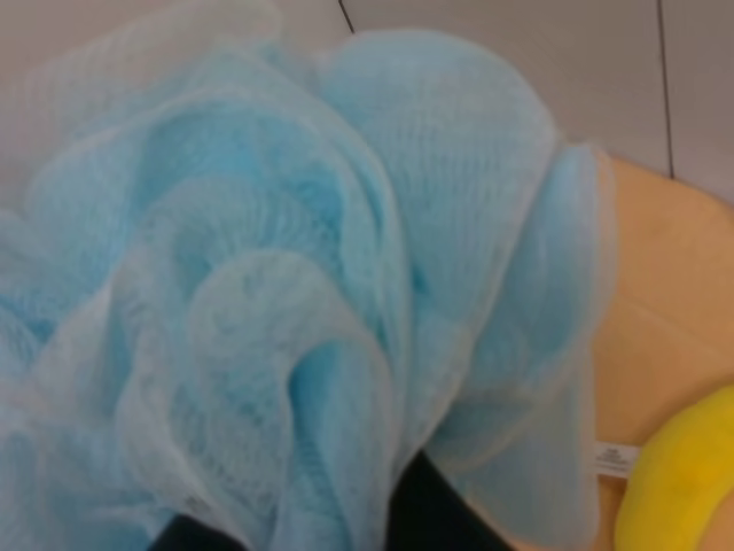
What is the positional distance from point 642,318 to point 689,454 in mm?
104

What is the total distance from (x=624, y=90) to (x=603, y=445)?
0.268 metres

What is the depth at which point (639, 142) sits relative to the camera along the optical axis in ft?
1.772

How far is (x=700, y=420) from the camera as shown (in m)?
0.389

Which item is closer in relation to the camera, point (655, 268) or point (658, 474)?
point (658, 474)

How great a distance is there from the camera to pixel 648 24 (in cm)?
47.1

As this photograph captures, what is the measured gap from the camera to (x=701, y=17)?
1.460ft

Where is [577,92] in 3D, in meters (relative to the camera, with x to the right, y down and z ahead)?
(0.162, -0.158, 0.564)

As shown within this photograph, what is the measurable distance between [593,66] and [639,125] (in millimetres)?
57

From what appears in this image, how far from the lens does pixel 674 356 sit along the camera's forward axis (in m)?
0.433

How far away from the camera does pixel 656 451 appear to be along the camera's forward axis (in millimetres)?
385

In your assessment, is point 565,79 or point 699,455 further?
point 565,79

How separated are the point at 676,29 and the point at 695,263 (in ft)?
0.501

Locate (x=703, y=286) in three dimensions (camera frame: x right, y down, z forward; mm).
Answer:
(213, -3, 458)

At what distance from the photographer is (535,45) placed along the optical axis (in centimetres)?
56.4

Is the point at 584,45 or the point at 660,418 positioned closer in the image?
the point at 660,418

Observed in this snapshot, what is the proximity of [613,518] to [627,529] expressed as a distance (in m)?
0.023

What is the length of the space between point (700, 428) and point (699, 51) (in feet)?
0.793

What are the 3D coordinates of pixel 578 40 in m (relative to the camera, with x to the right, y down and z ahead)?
(0.153, -0.186, 0.530)

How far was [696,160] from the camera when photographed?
51.1 centimetres

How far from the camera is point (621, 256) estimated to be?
490mm
